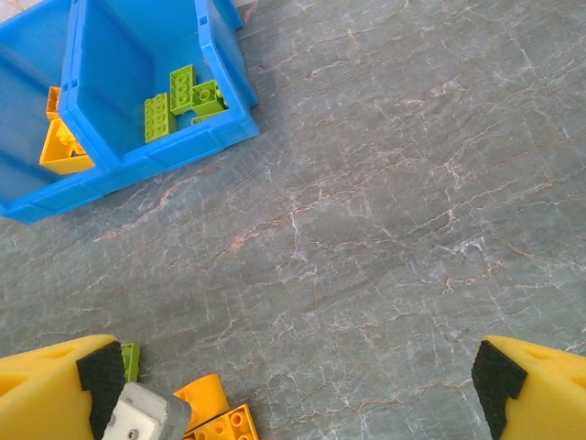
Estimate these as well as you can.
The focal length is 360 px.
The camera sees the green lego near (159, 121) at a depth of 412 mm.
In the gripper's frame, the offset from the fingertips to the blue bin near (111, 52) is 212 mm to the left, 64 mm up and 376 mm forward.
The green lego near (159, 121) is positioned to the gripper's left.
